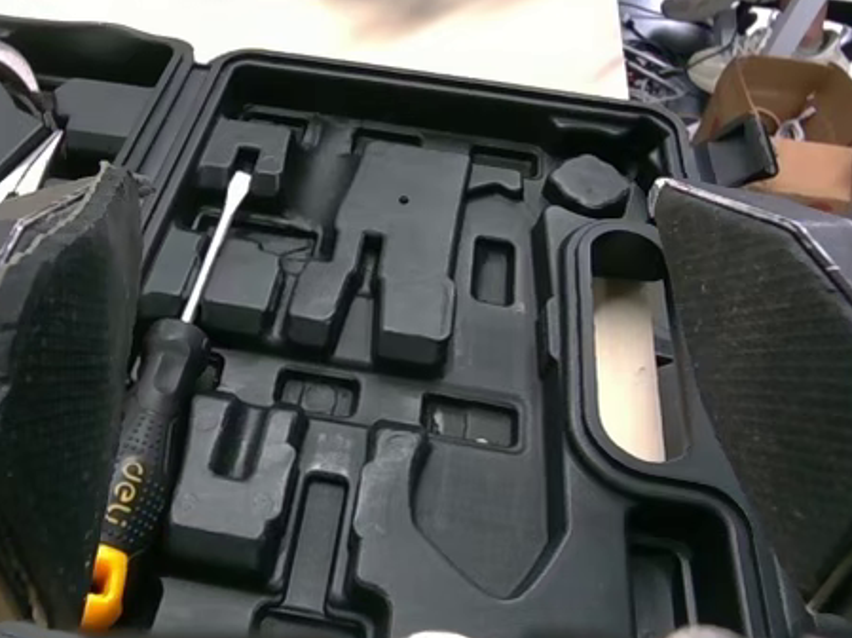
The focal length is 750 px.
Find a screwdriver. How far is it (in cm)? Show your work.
Pixel: (171, 359)
Edge pixels: (131, 391), (186, 406)
Apparent span = √((186 − 131)² + (406 − 391)²) = 57 px
Actual span ≈ 1.6 cm
Depth = focal length × actual span ÷ apparent span = 750 × 1.6 ÷ 57 = 21.1 cm
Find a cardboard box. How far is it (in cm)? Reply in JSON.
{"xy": [830, 169], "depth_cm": 107.6}
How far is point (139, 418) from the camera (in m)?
0.20
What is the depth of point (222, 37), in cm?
35.7
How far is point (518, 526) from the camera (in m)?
0.20
